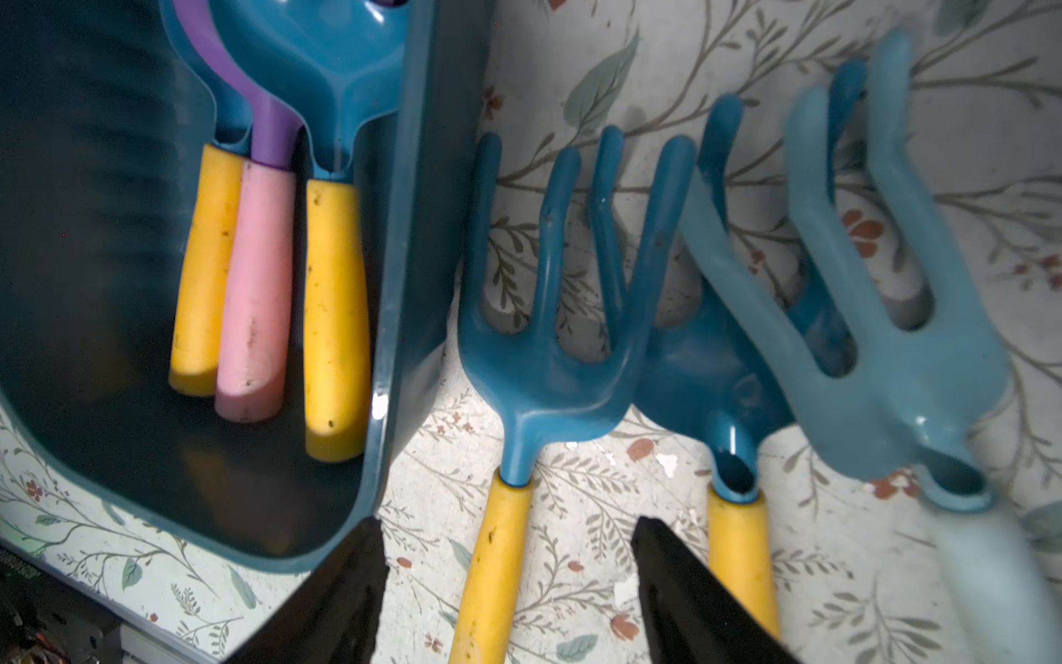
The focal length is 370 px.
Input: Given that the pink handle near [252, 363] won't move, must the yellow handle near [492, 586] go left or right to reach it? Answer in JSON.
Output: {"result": "left"}
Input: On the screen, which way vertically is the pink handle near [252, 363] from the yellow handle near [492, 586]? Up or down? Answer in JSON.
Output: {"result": "up"}
